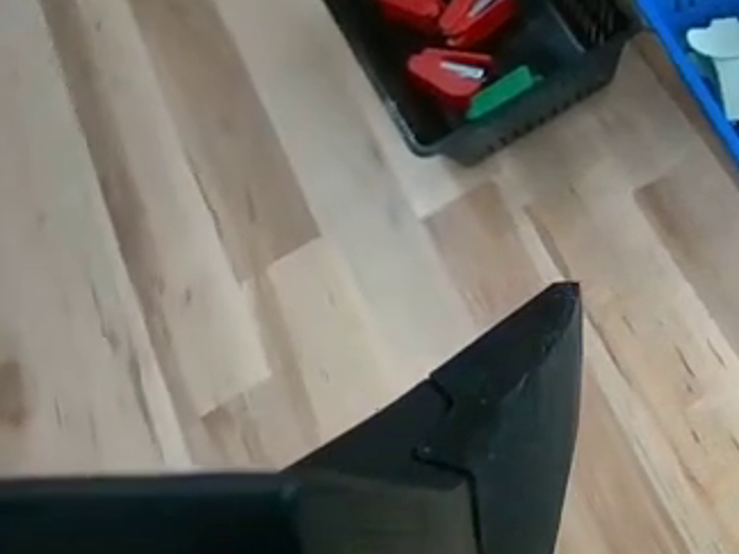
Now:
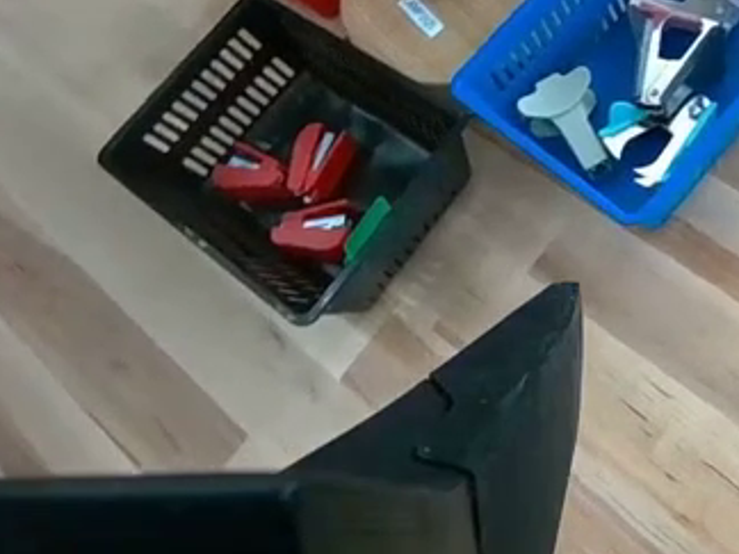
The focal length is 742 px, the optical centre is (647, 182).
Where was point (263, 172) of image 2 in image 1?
[422, 0]
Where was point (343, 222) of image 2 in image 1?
[479, 76]
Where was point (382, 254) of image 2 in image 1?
[506, 121]
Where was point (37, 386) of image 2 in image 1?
[151, 113]
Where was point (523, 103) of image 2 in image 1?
[693, 34]
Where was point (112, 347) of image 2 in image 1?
[228, 105]
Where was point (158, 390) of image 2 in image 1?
[255, 161]
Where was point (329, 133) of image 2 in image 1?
out of view
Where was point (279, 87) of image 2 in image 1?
out of view
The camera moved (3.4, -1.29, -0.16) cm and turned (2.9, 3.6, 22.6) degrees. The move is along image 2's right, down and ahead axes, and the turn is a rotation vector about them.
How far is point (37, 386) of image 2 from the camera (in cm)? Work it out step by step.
Same point in image 1: (151, 113)
Lens distortion: too large to triangulate
Depth ≈ 36.9 cm
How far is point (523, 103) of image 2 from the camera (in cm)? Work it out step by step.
Same point in image 1: (693, 34)
Lens distortion: small
Without the rotation = (693, 34) rotated by (-2.9, -3.6, -22.6) degrees = (595, 75)
Disparity in x = 595 − 523 = 72 px
Pixels from centre = 595 − 647 = -52 px
Depth = (focal length × move right − pixels from centre × move ahead) / disparity = (742 × 3.4 − (-52) × (-0.16)) / 72 = (2522.8 − 8.32) / 72 = 2514.48 / 72 = 34.9 cm
